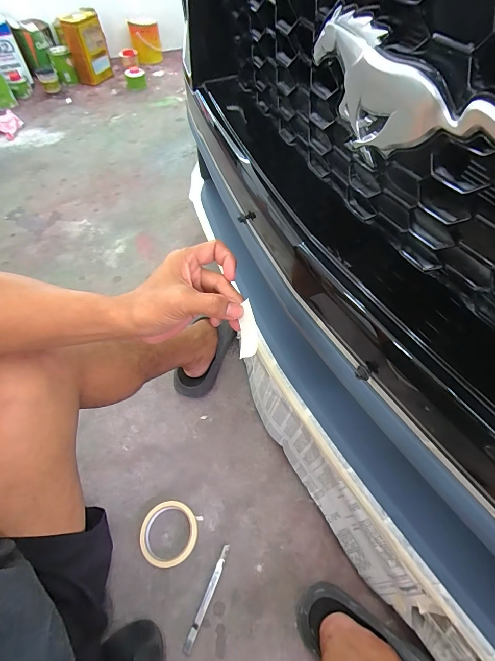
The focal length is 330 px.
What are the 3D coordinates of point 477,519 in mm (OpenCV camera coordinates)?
(189, 155, 268)

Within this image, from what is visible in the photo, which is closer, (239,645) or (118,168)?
(239,645)

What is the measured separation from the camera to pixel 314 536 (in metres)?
0.575

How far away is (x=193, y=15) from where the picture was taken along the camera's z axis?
495mm

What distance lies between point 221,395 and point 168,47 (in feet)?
6.194

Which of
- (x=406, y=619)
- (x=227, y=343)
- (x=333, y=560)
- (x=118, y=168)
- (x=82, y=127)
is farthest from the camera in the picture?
(x=82, y=127)

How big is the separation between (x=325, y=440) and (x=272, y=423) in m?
0.147

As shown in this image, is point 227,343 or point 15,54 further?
point 15,54

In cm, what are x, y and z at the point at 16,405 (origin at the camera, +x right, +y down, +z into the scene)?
(-24.9, 8.1, 35.0)

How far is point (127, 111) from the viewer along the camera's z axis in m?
1.404

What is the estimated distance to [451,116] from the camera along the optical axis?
189mm

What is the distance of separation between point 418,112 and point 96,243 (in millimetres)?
970

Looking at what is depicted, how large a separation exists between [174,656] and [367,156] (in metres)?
0.696

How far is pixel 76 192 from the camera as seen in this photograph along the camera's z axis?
114.4cm

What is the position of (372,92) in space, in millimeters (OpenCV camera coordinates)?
(87, -166, 228)

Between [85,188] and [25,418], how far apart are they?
1.030m

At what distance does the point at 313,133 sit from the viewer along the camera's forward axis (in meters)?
0.335

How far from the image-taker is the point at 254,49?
1.275ft

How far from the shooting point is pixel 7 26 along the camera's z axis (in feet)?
4.549

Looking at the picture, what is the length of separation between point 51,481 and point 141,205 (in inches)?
34.76

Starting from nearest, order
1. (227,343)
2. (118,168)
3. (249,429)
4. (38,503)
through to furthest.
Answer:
(38,503), (249,429), (227,343), (118,168)

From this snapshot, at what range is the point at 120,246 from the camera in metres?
0.971

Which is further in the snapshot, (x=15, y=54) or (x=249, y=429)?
(x=15, y=54)
